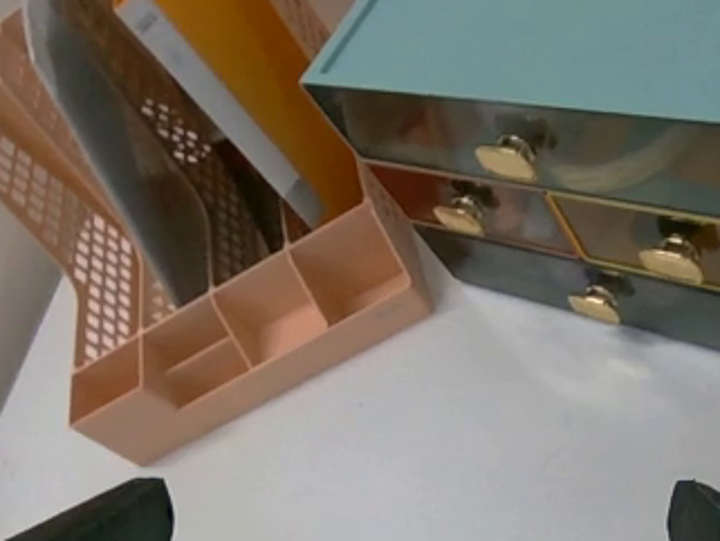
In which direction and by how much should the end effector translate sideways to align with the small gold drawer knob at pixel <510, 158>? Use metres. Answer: right 0.038
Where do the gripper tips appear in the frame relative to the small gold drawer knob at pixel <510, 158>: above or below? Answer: below
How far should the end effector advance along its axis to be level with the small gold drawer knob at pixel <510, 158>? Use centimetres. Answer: 34.0
